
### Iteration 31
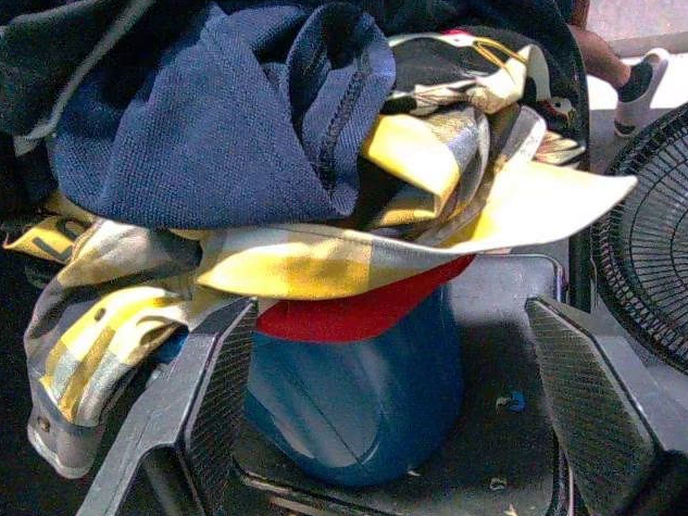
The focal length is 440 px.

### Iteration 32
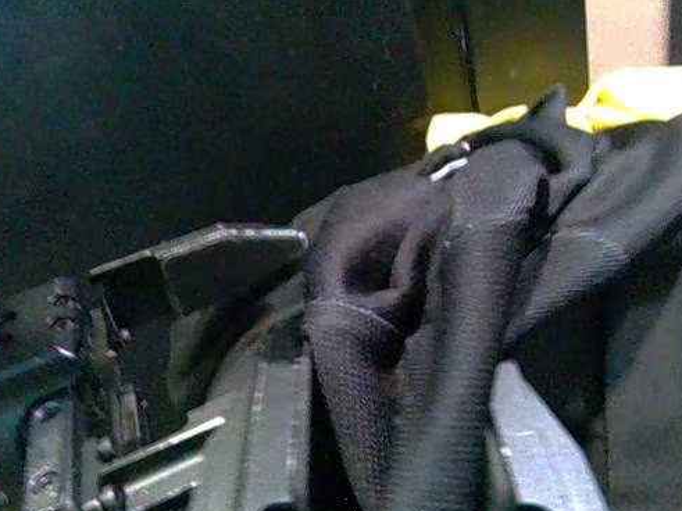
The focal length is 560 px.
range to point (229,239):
7.4 in
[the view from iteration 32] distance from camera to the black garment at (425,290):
3.6 in
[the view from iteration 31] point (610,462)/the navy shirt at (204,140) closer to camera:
point (610,462)
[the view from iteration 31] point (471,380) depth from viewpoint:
18.9 in
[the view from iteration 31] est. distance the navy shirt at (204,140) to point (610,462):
5.4 in
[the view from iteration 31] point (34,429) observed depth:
10.5 in
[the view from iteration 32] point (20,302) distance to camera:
6.4 in
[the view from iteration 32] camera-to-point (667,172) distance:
4.4 in
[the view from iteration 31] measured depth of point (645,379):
2.9 in
